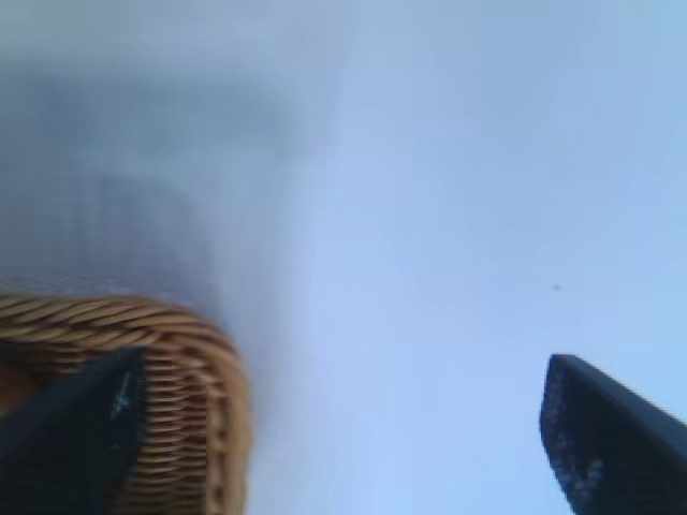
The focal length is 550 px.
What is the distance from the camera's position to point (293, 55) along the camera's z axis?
0.27 meters

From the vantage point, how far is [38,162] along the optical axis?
273 millimetres

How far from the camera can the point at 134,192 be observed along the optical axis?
0.28 m

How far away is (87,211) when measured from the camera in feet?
0.90

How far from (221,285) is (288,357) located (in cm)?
5.0

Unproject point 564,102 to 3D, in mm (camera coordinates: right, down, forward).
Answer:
(107, -71, 274)

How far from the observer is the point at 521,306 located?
0.922 ft

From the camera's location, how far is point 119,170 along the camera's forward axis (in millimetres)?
274

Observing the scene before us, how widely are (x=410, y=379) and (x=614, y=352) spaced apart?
10.4 cm

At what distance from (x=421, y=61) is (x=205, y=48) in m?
0.11

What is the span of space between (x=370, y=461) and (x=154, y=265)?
0.15 meters

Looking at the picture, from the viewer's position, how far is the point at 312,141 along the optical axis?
0.900 feet

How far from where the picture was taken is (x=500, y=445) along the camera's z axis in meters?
0.29

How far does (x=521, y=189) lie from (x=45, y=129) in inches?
9.31

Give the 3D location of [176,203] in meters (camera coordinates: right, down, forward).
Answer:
(-0.085, -0.021, 0.275)

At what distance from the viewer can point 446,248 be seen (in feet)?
0.91

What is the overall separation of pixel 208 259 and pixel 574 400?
20.6 centimetres

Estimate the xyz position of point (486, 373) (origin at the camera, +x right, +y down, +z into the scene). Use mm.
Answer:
(72, 66, 283)
